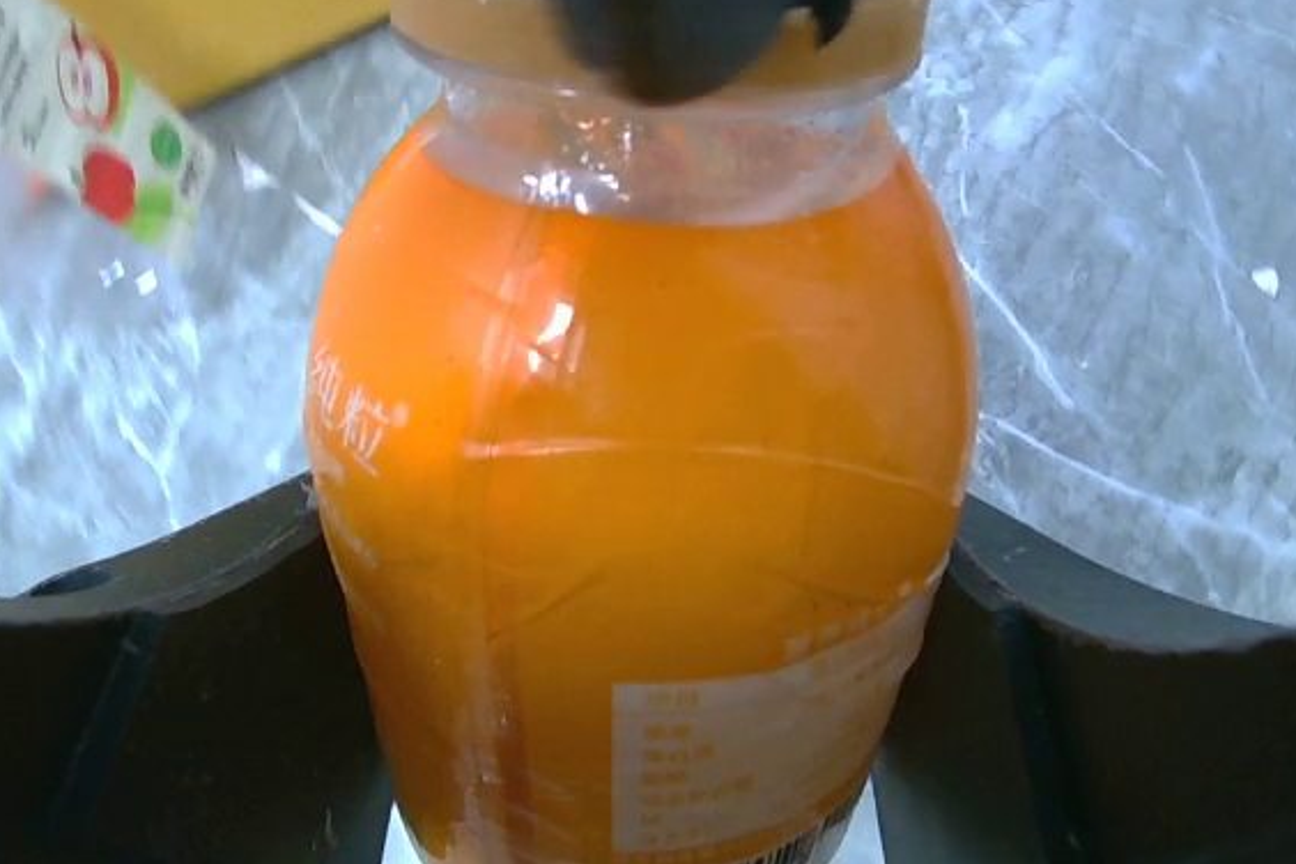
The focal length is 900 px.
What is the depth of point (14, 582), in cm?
32.7
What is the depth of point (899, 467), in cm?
7.0
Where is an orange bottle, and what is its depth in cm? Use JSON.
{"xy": [642, 384], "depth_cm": 6.2}
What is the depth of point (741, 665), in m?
0.07
